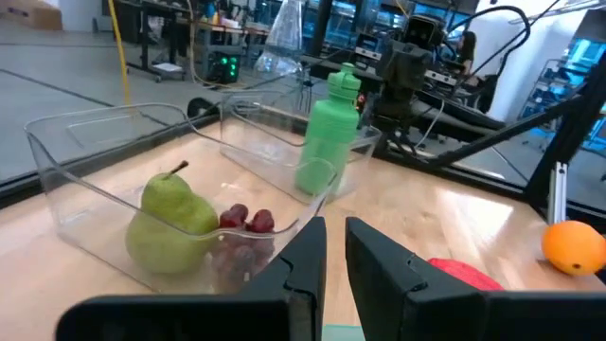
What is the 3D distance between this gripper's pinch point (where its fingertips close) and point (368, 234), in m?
0.022

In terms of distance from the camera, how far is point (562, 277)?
441 mm

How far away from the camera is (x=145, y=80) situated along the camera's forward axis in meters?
3.920

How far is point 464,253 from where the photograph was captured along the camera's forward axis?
440 mm

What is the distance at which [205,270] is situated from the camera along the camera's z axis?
0.759 ft

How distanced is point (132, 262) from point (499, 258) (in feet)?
1.559

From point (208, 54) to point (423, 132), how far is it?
4.098 m

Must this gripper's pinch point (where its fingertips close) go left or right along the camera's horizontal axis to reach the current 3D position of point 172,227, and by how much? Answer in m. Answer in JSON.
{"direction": "left", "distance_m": 0.105}

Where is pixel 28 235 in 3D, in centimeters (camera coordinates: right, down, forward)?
(-26.3, 5.9, 28.9)

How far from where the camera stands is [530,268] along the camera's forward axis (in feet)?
1.452

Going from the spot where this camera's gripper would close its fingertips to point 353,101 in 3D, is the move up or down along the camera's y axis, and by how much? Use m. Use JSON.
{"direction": "up", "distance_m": 0.124}

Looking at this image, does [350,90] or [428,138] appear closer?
[350,90]

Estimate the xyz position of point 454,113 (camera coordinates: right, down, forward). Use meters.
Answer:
(0.544, -0.220, 1.111)

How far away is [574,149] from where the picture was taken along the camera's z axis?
24.53 inches

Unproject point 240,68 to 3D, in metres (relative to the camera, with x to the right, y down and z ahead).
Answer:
(-1.029, -1.677, 4.889)

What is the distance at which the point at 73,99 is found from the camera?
2805 millimetres

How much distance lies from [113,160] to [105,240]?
215mm

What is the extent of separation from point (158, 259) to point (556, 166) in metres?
0.758

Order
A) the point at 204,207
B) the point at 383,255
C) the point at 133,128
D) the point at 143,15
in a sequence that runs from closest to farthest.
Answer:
the point at 383,255
the point at 204,207
the point at 133,128
the point at 143,15

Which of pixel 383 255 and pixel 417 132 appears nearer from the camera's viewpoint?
pixel 383 255

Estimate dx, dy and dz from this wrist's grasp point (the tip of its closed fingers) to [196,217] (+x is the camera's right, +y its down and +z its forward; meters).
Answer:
(-0.106, 0.019, 0.159)

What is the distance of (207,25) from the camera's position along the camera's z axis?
4304mm

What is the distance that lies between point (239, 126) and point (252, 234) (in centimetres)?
35.1

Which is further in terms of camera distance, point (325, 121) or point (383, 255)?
point (325, 121)

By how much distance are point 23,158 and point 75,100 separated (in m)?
1.200

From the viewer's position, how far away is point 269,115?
51.6cm

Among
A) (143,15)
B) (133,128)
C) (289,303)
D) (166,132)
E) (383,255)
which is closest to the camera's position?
(289,303)
